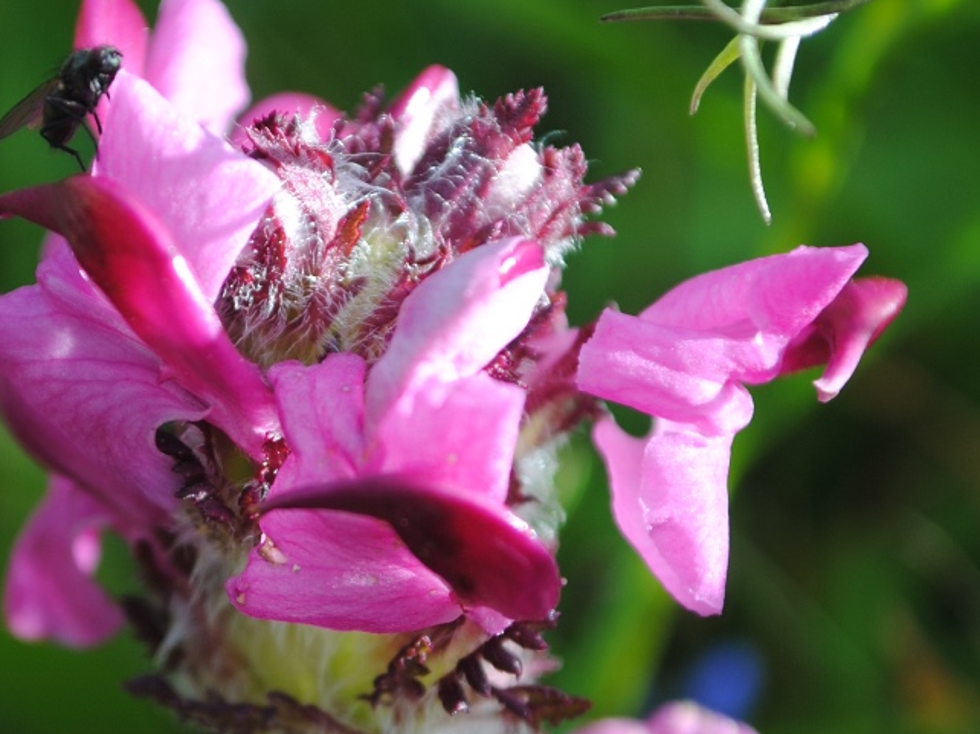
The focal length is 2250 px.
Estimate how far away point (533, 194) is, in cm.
8.1
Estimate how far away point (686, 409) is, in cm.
7.5
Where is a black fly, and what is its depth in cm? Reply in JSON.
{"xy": [64, 99], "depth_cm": 8.3}
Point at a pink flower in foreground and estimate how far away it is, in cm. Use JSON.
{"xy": [715, 395], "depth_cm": 7.5}
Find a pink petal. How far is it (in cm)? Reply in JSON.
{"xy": [451, 539], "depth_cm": 7.0}
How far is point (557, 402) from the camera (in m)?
0.084
